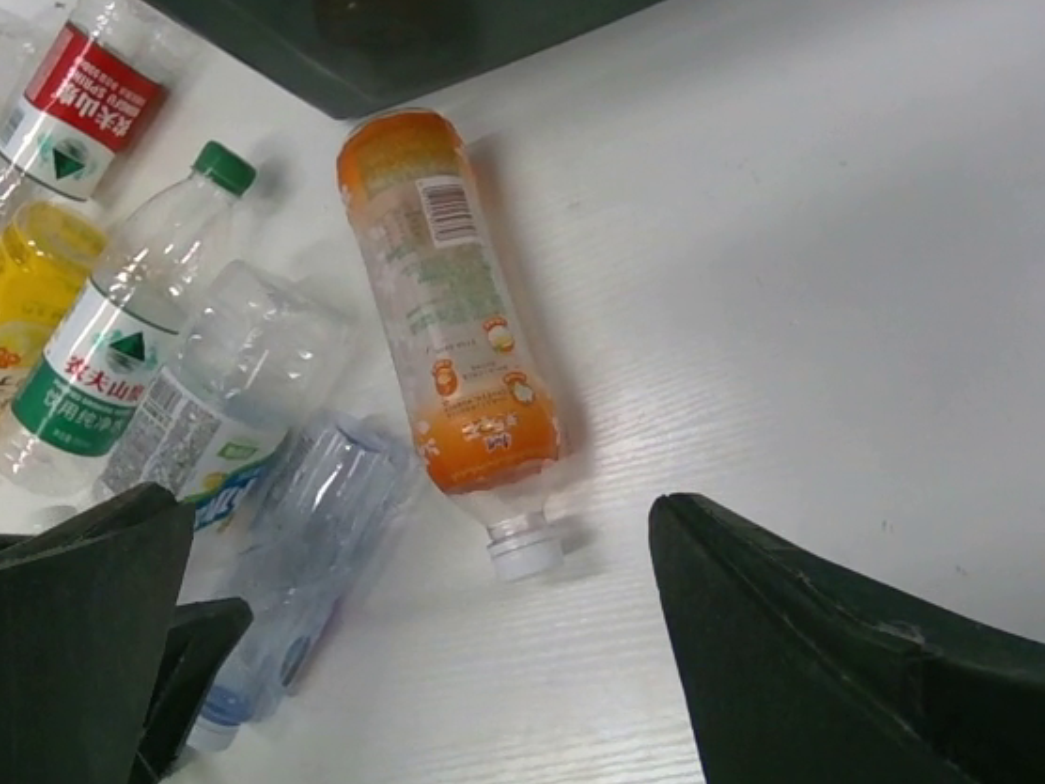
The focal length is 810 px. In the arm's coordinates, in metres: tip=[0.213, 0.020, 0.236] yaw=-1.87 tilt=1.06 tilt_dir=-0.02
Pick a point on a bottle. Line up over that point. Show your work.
Bottle: pixel (62, 425)
Going straight down, the gripper lands at: (654, 492)
Gap right in the picture ~ -0.313 m
Gap up in the picture ~ 0.034 m
Picture right, in the arm's axes = (cos(yaw), sin(yaw)) = (cos(-1.87), sin(-1.87)) = (-0.295, -0.956)
Picture up, in the arm's axes = (-sin(yaw), cos(yaw)) = (0.956, -0.295)
Move = gap right * picture right + gap up * picture up = -0.313 * (-0.295, -0.956) + 0.034 * (0.956, -0.295) = (0.125, 0.289) m
New position = tip + move = (0.213, 0.020) + (0.125, 0.289) = (0.338, 0.309) m
Distance to move = sqrt(0.125**2 + 0.289**2) = 0.315 m
Lined up before moving (within 0.02 m)? 0.315 >= 0.02, so no
